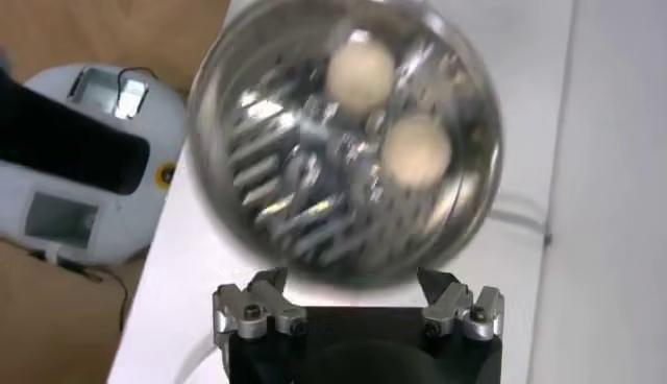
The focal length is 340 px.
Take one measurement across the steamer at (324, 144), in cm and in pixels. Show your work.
Real size ≈ 28.6 cm
Opposite edges: (191, 144), (500, 144)
Size in pixels = 500 - 191 = 309 px
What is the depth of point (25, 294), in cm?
110.1
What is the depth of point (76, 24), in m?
1.249
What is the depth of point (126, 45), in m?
1.263
